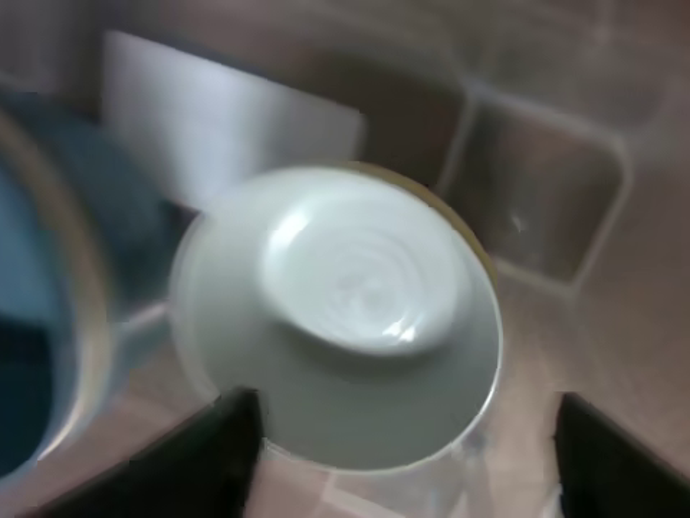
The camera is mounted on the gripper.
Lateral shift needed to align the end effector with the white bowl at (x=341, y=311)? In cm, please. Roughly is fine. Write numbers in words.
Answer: left: three centimetres
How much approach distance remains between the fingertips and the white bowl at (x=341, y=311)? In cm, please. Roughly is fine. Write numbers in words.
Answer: eleven centimetres
